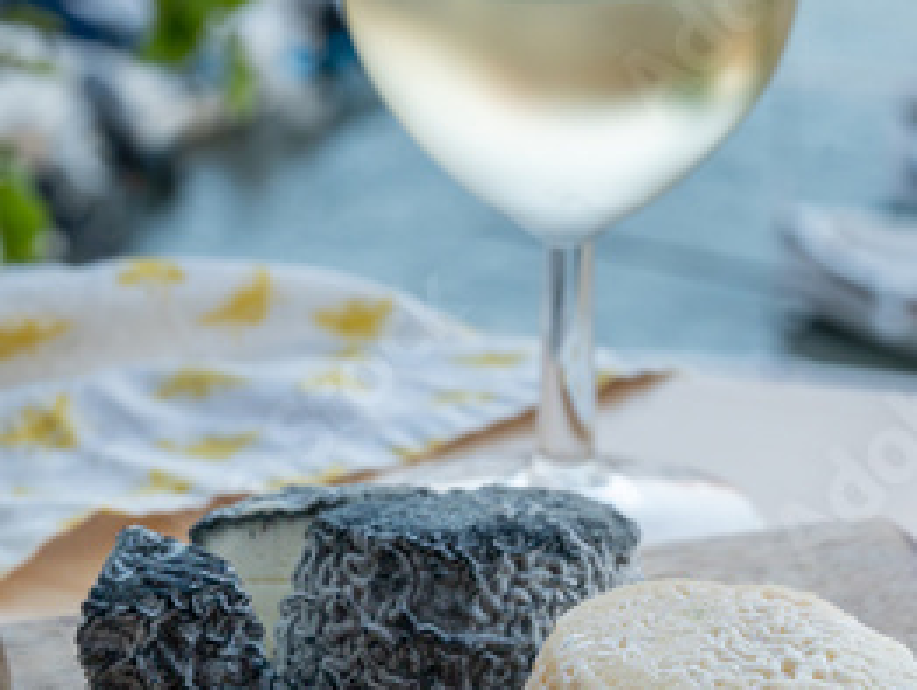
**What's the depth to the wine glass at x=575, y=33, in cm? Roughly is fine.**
63 cm

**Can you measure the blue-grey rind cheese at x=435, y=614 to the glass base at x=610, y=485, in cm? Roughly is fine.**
13 cm

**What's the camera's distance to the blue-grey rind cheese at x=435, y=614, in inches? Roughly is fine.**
22 in

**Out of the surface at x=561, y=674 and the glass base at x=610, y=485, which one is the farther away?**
The glass base at x=610, y=485

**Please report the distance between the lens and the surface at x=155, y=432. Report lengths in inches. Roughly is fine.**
29 in

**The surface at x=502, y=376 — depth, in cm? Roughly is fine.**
77 cm

